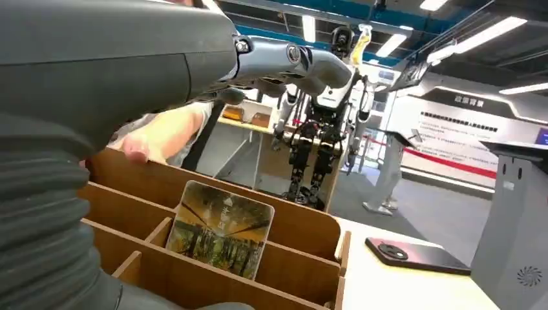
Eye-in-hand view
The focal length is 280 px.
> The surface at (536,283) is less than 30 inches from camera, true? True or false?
False.
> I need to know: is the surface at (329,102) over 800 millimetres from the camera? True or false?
True.
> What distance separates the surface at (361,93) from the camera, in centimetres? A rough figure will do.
202 centimetres.
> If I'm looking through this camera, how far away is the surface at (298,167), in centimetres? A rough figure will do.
218 centimetres.
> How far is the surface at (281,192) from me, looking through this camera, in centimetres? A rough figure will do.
290 centimetres.
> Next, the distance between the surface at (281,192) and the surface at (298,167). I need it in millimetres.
781 millimetres.
